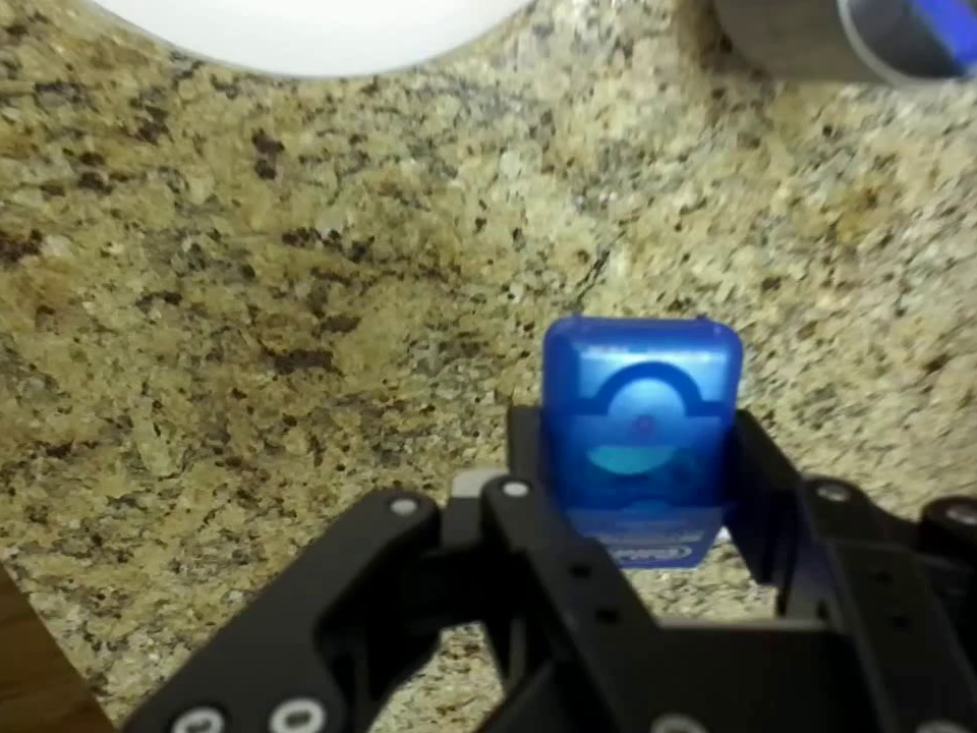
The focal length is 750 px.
Query: Before I go further, how long is the blue case (inches)?
Result: Best guess, 2.1 inches.
Query: Can you estimate how wide the blue case actually is (inches)?
Result: It's about 1.4 inches across.
